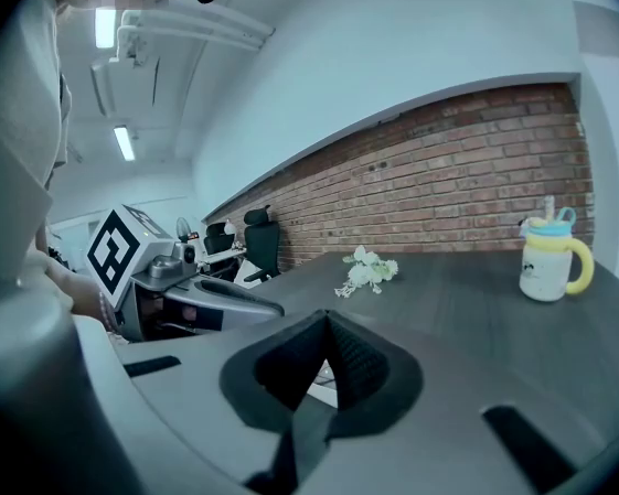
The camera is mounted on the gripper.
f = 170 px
Between point (319, 148) and point (288, 135), how far is it in cm? Leave out the unit.
26.1
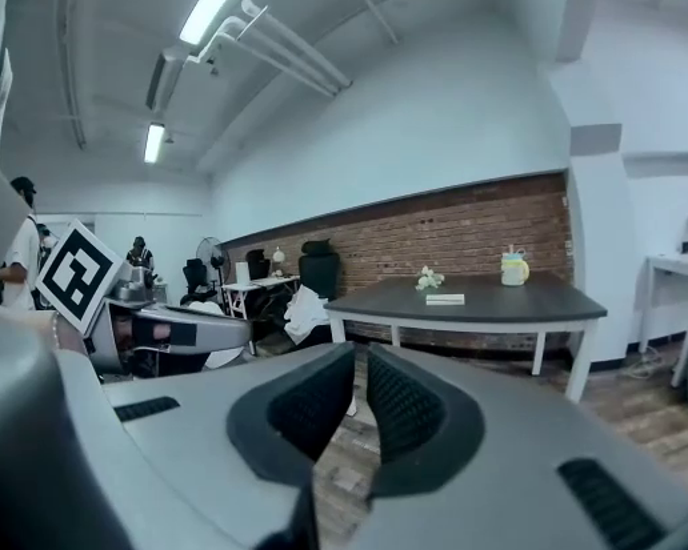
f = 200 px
Between point (500, 168) and point (530, 256), how far is it in cm? Leave out the unit.
66.0
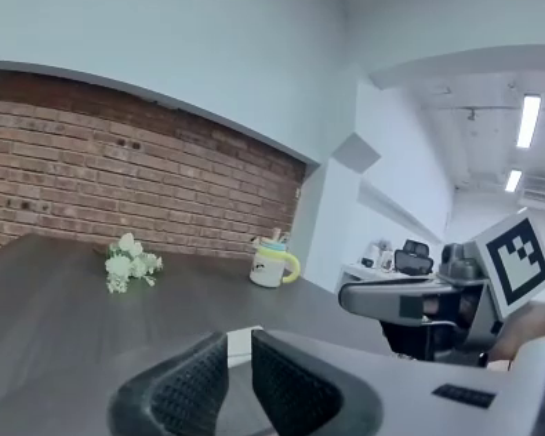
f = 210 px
Between point (102, 378) and point (327, 184), how far is it in cm? Leave out the unit.
136.5
